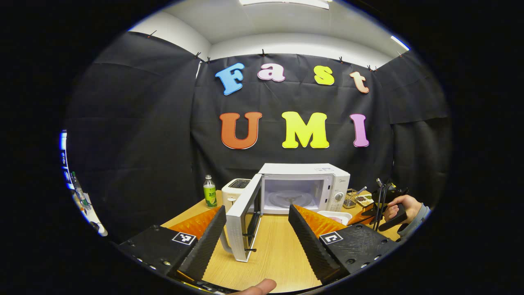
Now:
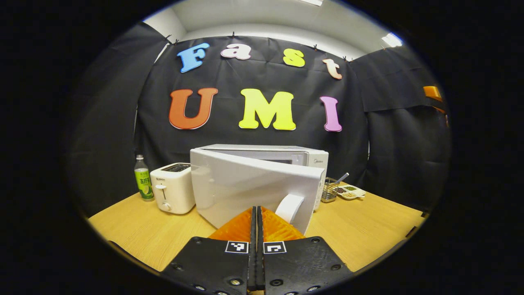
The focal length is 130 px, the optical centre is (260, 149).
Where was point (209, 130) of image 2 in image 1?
[257, 149]
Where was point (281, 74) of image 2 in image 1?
[314, 95]
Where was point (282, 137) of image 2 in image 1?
[318, 154]
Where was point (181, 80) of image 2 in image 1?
[227, 103]
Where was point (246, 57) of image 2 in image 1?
[281, 78]
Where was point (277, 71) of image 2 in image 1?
[311, 92]
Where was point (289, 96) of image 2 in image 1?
[323, 117]
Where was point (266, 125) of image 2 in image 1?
[304, 145]
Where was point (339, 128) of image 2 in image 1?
[366, 144]
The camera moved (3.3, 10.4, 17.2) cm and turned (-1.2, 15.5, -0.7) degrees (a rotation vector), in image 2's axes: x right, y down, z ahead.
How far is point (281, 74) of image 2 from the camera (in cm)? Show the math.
Match in image 1: (314, 95)
Lens distortion: too large to triangulate
Depth by eye: about 77.3 cm
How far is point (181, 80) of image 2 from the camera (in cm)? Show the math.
Match in image 1: (227, 103)
Lens distortion: too large to triangulate
Depth by eye: about 63.9 cm
